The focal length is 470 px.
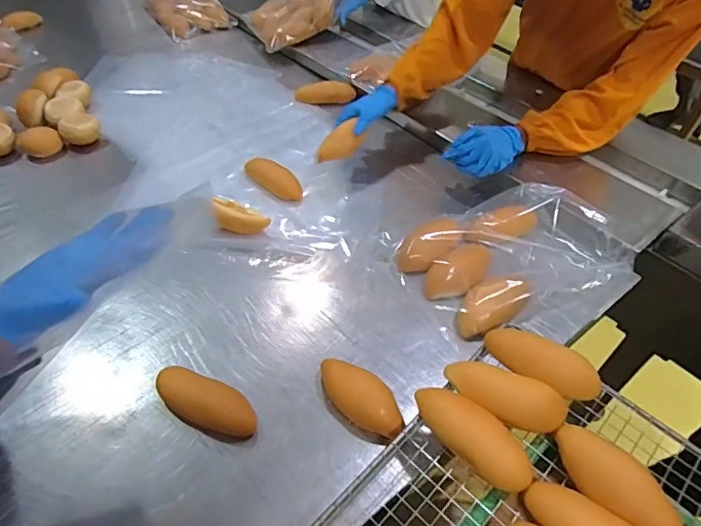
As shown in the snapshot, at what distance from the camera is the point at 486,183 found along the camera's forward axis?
0.97 metres

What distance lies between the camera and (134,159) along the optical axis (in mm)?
1019

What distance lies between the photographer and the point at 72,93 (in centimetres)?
105.2

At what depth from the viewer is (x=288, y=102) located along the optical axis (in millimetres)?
1200

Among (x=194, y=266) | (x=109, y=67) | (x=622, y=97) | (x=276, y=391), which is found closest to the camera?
(x=276, y=391)

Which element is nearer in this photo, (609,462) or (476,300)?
(609,462)

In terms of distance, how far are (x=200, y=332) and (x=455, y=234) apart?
17.82 inches

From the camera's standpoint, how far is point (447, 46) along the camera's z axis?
1.02 metres

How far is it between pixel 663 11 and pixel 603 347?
0.65 m

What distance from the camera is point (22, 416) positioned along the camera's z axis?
0.60 meters

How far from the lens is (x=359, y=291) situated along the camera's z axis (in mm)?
783

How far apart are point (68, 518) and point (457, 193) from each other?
82.7 centimetres

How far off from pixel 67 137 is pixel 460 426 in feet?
3.22

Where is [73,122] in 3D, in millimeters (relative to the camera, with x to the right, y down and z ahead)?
(-602, -306, 998)

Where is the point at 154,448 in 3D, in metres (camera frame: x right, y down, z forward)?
(-0.248, 0.234, 0.585)

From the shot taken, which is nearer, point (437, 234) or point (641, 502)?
point (641, 502)

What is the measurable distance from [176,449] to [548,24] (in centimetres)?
110.3

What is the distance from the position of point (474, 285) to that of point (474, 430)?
0.27 metres

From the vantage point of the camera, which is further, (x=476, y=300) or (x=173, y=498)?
(x=476, y=300)

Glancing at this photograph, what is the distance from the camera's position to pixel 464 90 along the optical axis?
3.962ft

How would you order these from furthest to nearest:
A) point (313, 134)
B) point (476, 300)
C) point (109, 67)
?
point (109, 67) → point (313, 134) → point (476, 300)

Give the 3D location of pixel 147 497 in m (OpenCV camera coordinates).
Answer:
(-0.241, 0.279, 0.550)

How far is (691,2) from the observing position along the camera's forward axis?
80.8 centimetres
